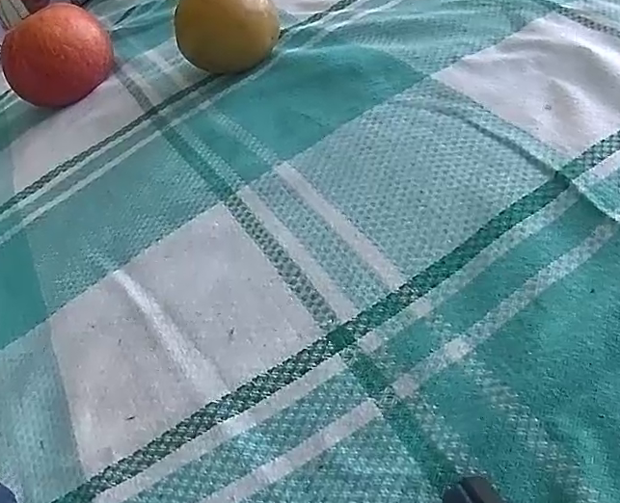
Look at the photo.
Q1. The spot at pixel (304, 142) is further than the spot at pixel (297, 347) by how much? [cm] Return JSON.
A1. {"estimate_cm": 6.3}

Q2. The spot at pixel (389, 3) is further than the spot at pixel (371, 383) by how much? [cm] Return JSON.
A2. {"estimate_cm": 13.8}

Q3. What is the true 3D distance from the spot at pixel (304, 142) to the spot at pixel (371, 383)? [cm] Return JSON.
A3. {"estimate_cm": 10.8}

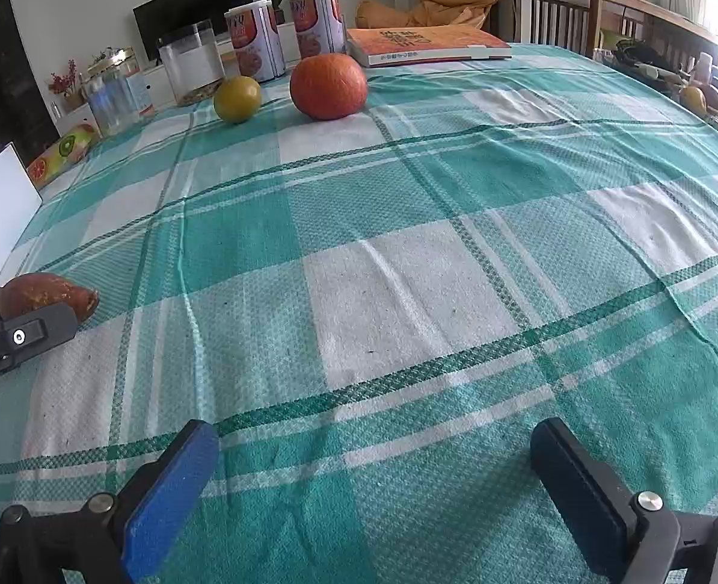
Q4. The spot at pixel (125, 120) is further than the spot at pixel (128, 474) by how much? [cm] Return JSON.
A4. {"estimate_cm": 30.6}

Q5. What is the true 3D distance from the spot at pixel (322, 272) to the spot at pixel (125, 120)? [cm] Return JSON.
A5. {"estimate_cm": 47.5}

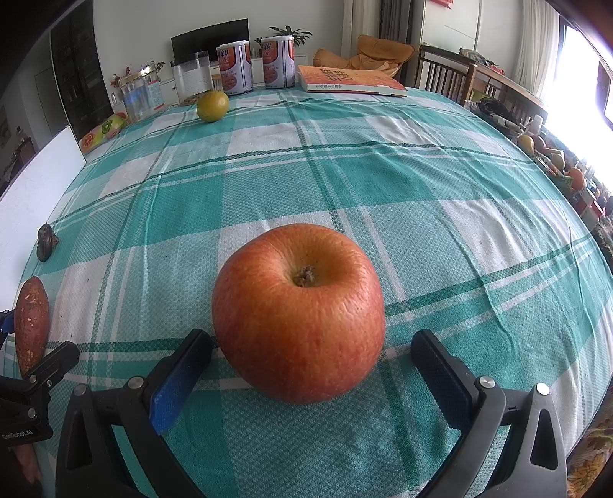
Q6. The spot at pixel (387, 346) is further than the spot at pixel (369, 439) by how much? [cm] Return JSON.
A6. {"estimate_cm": 2.6}

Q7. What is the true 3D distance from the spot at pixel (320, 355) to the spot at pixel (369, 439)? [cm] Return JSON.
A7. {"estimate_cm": 5.8}

